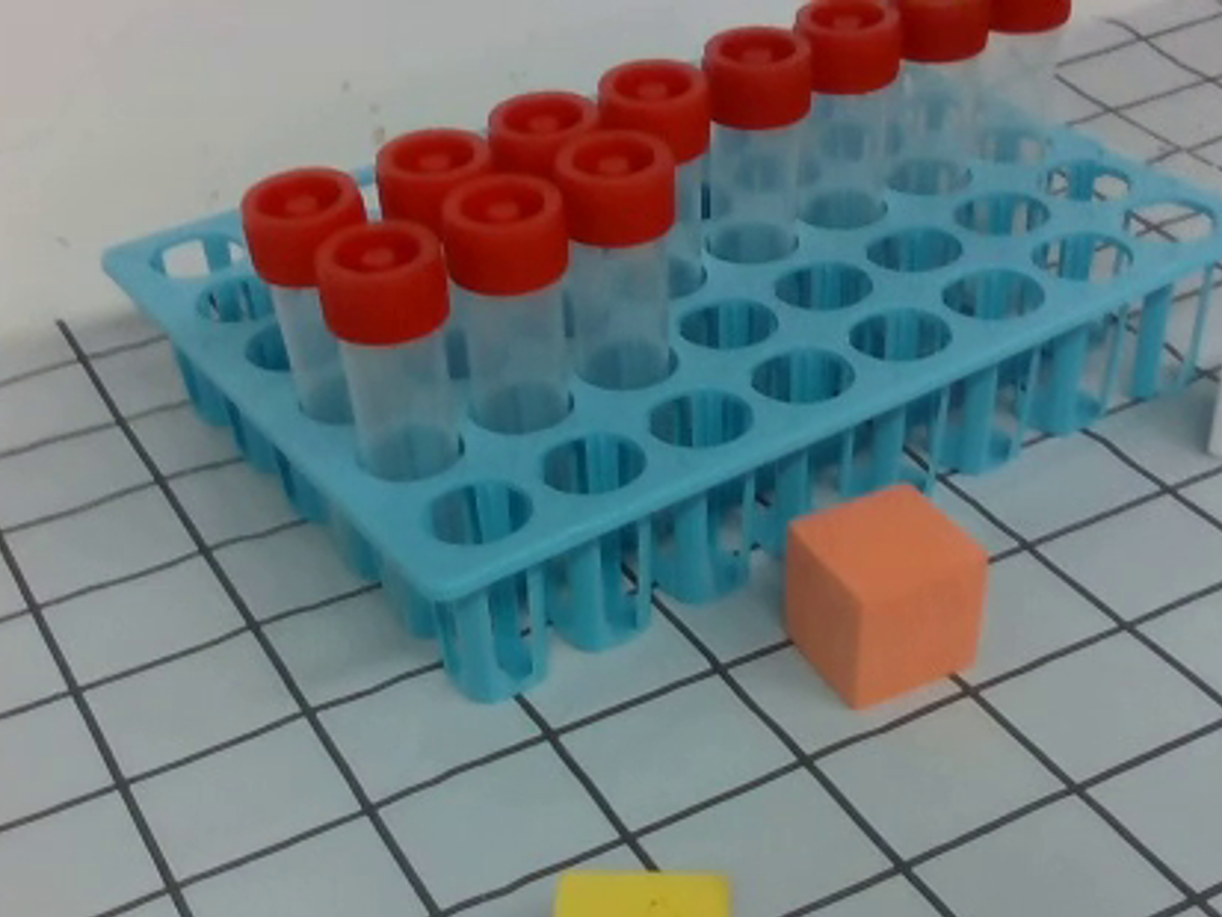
Is the small orange cube near (889,584) sitting left or right of the cap near (297,208) in the photo?
=> right
Judging by the image, which way, down or up, should the small orange cube near (889,584) go to reach the cap near (297,208)?
=> up
Does the small orange cube near (889,584) exceed the width that fits between gripper fingers opened to 100 mm?
=> no
